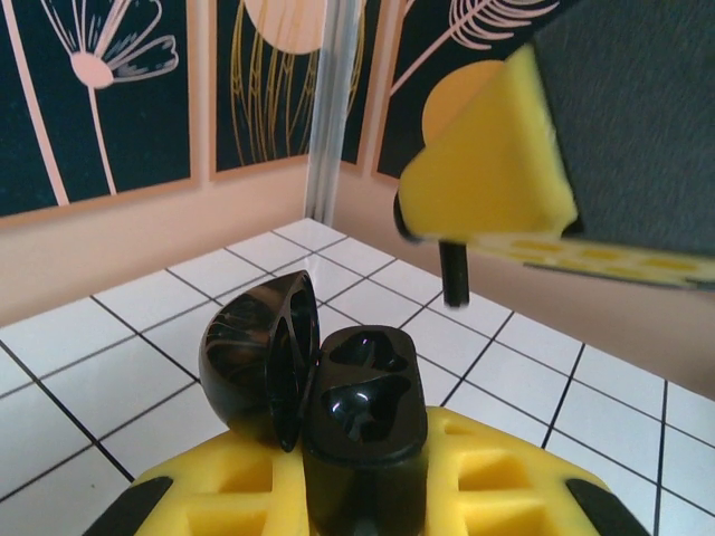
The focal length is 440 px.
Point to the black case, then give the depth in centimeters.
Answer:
(363, 446), 6.7 centimeters

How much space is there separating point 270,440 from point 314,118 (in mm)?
754

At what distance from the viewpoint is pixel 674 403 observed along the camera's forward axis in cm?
51.4

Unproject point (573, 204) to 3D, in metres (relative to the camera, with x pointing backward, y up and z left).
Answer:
(-0.073, 0.011, -0.036)

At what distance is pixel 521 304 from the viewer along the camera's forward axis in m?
0.697

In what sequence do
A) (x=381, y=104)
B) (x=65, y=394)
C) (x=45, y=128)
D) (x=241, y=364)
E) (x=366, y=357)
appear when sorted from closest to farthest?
(x=241, y=364), (x=366, y=357), (x=65, y=394), (x=45, y=128), (x=381, y=104)

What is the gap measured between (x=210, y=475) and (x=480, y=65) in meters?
0.673

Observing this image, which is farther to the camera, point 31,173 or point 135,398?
point 31,173

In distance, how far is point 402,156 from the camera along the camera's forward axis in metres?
0.736

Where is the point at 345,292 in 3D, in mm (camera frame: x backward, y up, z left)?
(-617, -30, 13)

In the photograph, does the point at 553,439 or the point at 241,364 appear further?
the point at 553,439

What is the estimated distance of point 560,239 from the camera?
77mm

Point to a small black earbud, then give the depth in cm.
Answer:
(453, 274), 10.7 cm

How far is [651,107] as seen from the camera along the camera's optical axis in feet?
0.230

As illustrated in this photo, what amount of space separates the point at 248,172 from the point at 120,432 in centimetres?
42.8

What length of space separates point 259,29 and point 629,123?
63.1 centimetres

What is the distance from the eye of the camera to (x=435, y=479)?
0.208 feet

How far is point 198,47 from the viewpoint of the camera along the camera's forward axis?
0.532 meters

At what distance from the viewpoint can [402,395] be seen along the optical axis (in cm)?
8.0
